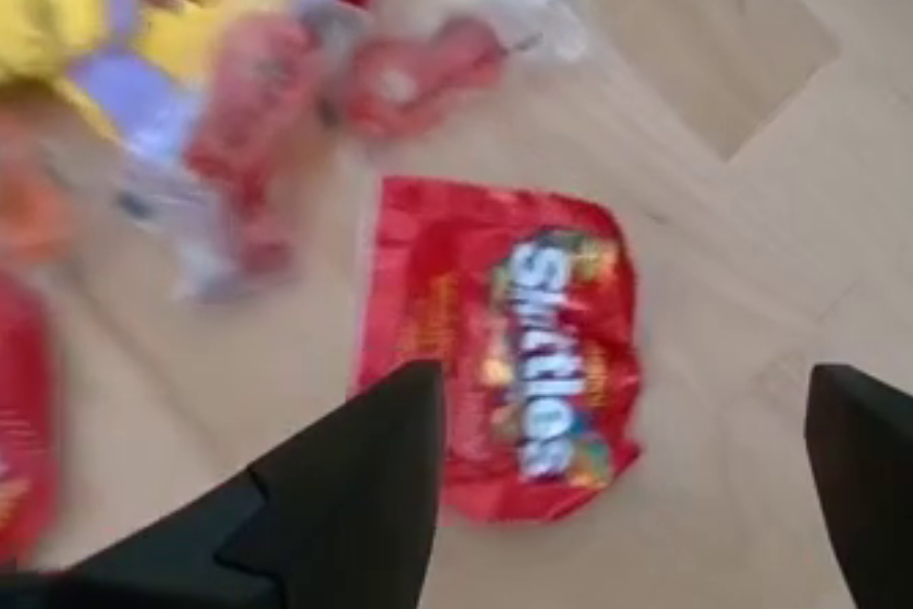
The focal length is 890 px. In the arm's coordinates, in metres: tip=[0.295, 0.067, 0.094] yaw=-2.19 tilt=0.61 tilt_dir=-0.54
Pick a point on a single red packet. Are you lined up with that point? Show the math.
Single red packet: pixel (508, 382)
Where the gripper would land if lowered vertically: (611, 421)
Error right in the picture ≈ -0.023 m
Error up in the picture ≈ 0.008 m
Picture right, in the arm's axes = (cos(yaw), sin(yaw)) = (cos(-2.19), sin(-2.19)) = (-0.580, -0.814)
Picture up, in the arm's axes = (-sin(yaw), cos(yaw)) = (0.814, -0.580)
Move = error right × picture right + error up × picture up = -0.023 × (-0.580, -0.814) + 0.008 × (0.814, -0.580) = (0.020, 0.014) m
Target = tip + move = (0.295, 0.067) + (0.020, 0.014) = (0.315, 0.081) m
Distance to move = √(0.020² + 0.014²) = 0.024 m
Lined up (within 0.02 m)? 0.024 ≥ 0.02, so no
